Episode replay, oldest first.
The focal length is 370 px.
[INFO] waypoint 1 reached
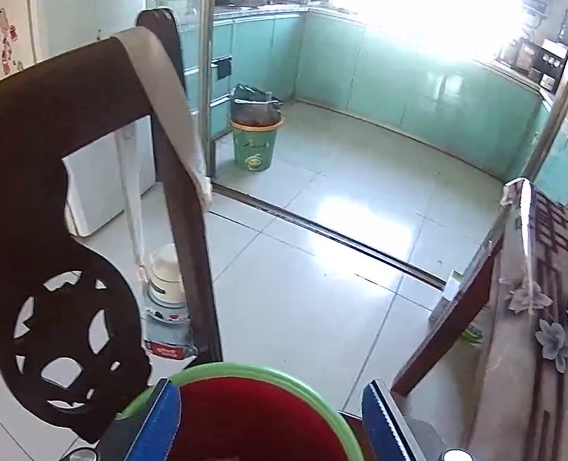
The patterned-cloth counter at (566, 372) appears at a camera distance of 11 inches.
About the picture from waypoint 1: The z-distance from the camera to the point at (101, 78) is 10 inches.
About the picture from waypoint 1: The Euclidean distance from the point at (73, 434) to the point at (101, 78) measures 38 inches.
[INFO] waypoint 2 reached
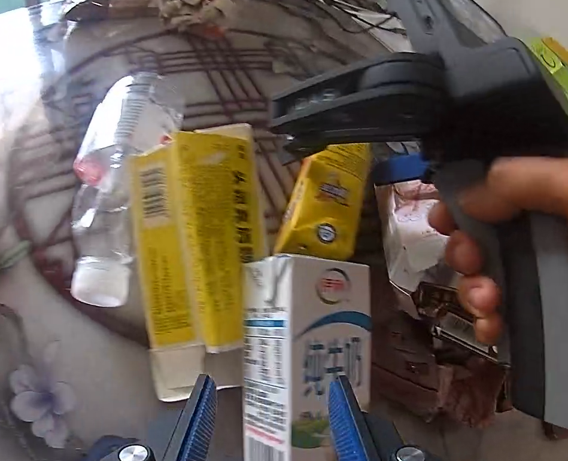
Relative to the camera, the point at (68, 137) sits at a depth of 11 inches.
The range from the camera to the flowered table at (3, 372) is 6 inches.
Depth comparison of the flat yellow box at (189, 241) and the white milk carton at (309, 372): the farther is the flat yellow box.
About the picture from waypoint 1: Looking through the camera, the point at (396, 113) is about 97 inches away.
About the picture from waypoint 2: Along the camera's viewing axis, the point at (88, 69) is 13 inches out.
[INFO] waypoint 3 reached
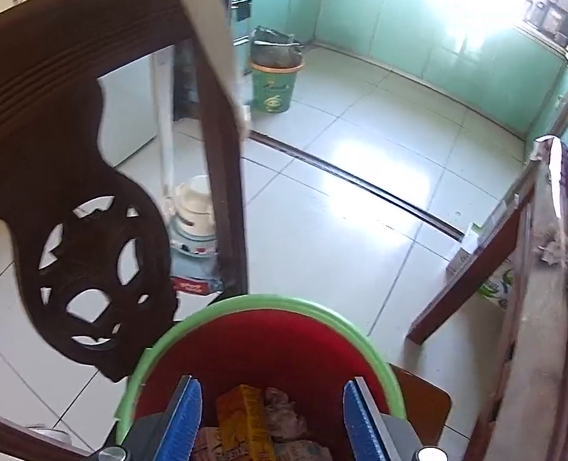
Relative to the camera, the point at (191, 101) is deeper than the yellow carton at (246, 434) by 50 inches.
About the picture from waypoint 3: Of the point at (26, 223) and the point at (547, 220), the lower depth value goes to the point at (26, 223).
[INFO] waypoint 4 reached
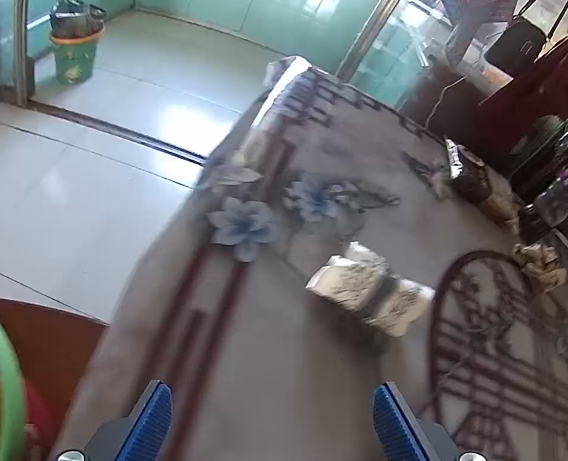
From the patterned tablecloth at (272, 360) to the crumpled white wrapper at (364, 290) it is 3 inches.
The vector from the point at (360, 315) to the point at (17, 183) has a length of 51 inches.
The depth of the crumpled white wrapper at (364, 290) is 10 inches.
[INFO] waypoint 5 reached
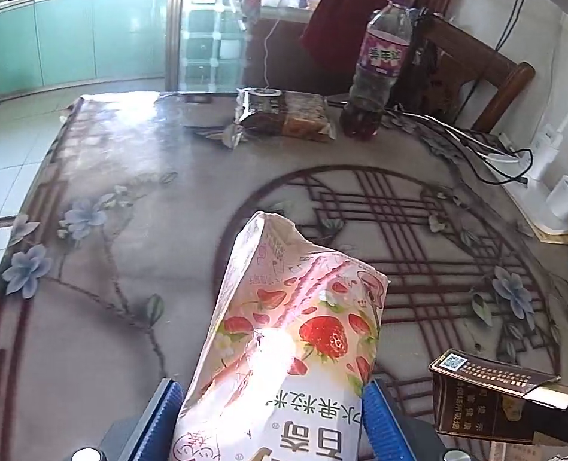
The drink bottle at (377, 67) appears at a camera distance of 19 inches.
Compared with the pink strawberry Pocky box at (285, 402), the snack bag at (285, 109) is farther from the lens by 17 inches.
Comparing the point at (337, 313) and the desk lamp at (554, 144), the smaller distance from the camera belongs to the point at (337, 313).
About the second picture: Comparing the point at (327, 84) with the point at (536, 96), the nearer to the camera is the point at (536, 96).
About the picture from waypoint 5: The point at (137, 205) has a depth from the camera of 15 inches.
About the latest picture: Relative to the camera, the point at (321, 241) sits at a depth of 16 inches.
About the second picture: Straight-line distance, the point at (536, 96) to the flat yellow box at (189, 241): 6 inches.
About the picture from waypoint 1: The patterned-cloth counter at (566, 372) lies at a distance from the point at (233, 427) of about 15 inches.
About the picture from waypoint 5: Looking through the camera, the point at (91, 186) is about 16 inches away.
